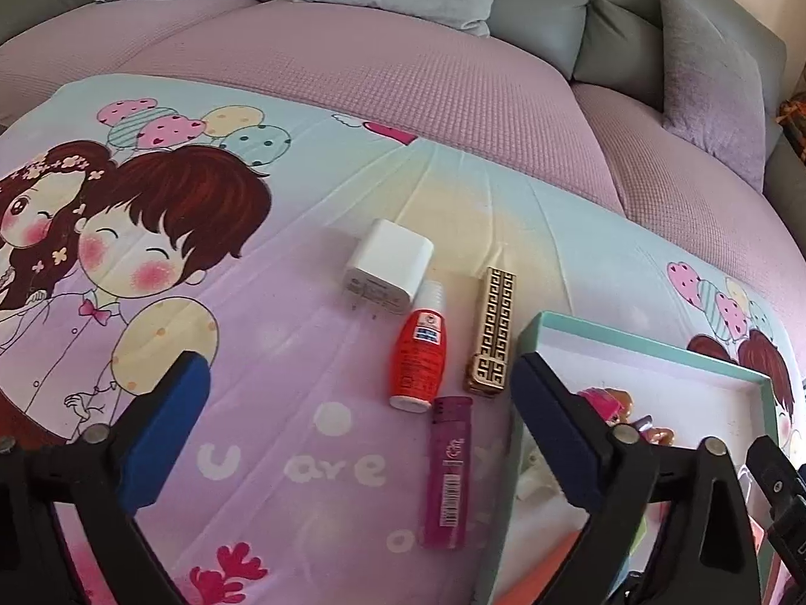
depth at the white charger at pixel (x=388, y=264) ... 21 cm
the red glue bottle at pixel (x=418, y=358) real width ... 3 cm
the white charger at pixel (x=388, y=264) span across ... 4 cm
